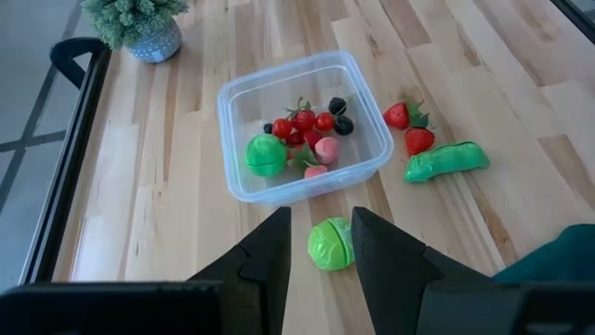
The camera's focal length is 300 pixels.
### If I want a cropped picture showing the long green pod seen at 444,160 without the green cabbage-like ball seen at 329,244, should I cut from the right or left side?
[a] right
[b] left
[b]

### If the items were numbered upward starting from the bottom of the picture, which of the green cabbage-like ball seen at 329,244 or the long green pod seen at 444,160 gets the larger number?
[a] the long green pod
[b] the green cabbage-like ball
[a]

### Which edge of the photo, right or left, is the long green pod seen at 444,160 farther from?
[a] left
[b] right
[a]

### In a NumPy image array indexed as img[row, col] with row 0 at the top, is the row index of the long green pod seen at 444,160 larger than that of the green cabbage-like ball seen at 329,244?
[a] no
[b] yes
[a]

